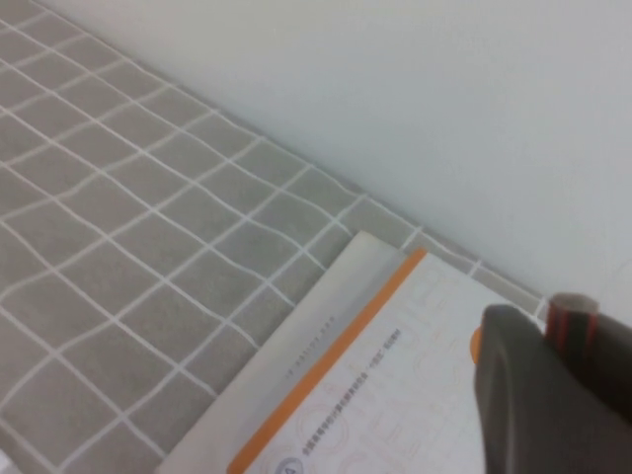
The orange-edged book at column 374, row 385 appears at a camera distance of 29.9 centimetres.
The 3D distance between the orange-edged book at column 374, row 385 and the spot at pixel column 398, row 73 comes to 19.6 centimetres.
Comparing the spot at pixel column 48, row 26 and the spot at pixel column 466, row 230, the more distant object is the spot at pixel column 48, row 26.
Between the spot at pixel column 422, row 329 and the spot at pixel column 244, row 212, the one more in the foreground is the spot at pixel column 422, row 329.
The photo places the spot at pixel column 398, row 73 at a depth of 37.6 centimetres.
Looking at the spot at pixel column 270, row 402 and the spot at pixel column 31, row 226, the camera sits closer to the spot at pixel column 270, row 402.
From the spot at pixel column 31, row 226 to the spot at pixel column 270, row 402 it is 17.9 centimetres.
